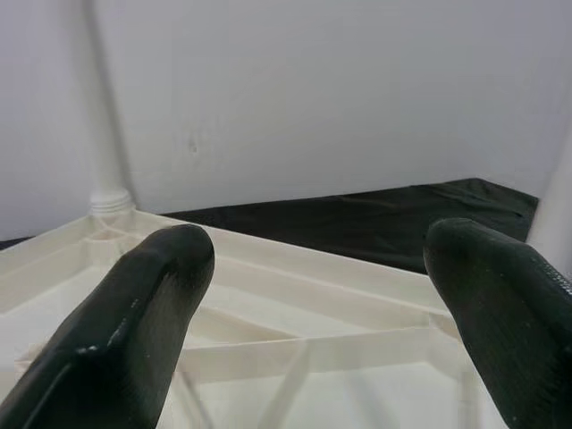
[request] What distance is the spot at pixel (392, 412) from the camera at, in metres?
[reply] 0.226 m
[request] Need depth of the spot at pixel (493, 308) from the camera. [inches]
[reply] 2.8 in
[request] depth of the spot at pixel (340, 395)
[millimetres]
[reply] 243 mm
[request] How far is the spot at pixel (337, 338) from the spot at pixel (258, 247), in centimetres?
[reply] 14.2 cm
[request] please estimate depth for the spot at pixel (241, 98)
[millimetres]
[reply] 528 mm
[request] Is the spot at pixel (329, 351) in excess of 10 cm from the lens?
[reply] yes
